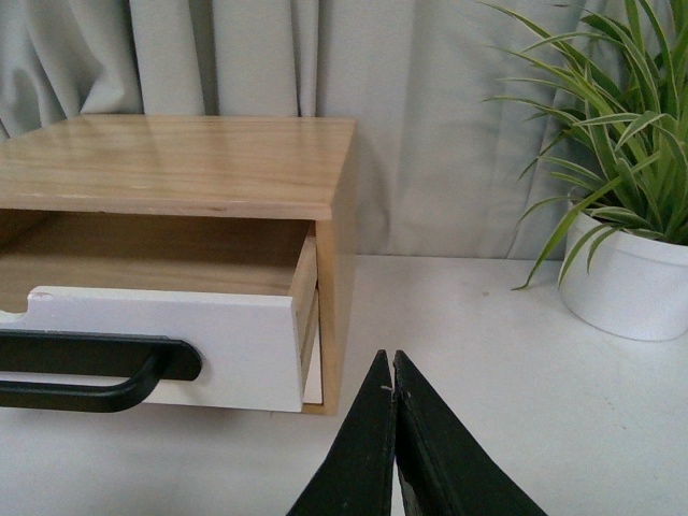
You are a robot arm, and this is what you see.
Question: Compute the x-y correction (end-effector frame, no approach) needed to point the gripper at the handle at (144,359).
Answer: About 0.115 m to the left and 0.089 m down.

Question: Tell me whether the jaws would still fall short of the handle once pushed 0.2 m along their axis.
Answer: Nope

Question: The drawer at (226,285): nearer than 0.1 m to the end effector's fingertips?
Answer: Nope

